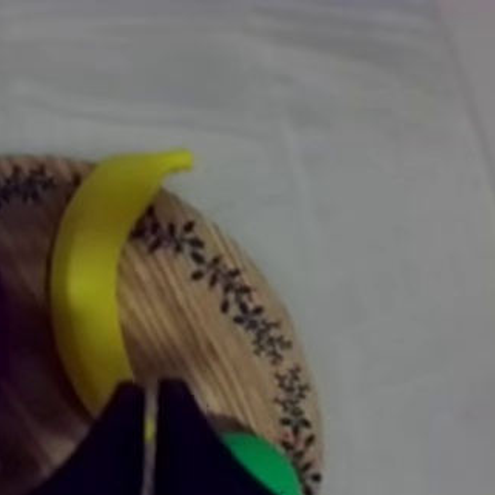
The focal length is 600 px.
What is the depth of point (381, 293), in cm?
36.2
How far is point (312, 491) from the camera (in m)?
0.314
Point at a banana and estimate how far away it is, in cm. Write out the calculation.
Pixel: (119, 188)
Endpoints: (72, 383), (136, 155)
Span in pixels = √((136 − 72)² + (383 − 155)²) = 237 px
Actual span ≈ 11.3 cm
Depth = focal length × actual span / span in pixels = 600 × 11.3 / 237 = 28.6 cm
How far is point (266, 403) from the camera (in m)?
0.314
